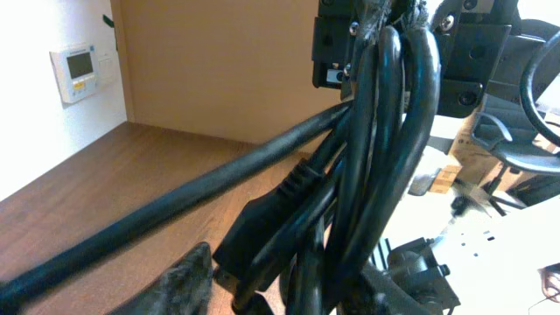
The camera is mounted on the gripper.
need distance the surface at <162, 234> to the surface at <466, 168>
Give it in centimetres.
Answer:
Around 277.0 centimetres
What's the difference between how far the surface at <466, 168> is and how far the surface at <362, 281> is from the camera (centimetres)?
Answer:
Around 247.9 centimetres
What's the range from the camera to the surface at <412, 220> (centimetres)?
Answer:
Around 211.6 centimetres
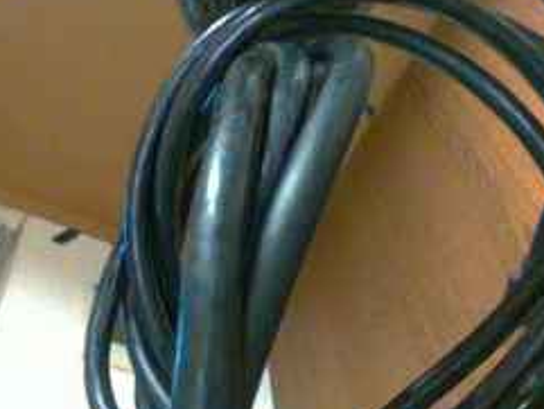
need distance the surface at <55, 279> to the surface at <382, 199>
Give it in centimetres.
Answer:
Around 43.1 centimetres
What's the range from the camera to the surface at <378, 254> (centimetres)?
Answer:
Around 84.4 centimetres
